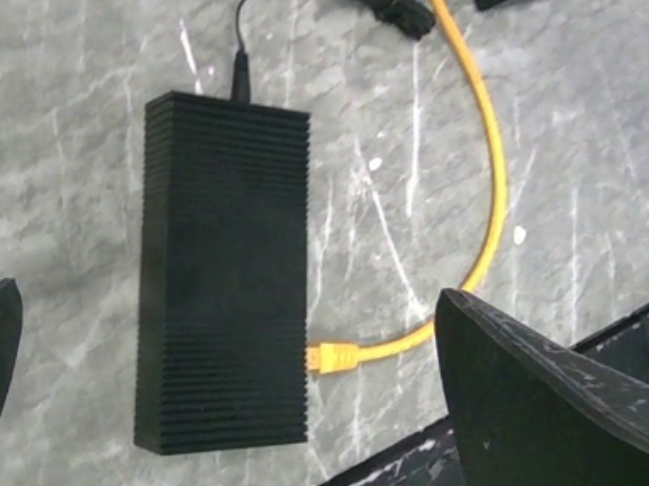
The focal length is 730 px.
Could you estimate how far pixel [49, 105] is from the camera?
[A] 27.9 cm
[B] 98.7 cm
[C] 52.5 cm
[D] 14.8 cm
A
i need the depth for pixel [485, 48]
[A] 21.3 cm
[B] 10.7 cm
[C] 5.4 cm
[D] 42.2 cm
D
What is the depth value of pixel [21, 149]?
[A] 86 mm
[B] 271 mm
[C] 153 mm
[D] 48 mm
B
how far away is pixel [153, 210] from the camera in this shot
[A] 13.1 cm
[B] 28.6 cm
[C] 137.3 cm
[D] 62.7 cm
B
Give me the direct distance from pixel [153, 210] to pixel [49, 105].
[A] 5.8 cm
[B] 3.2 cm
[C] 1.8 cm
A
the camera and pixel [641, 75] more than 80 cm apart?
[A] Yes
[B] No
B
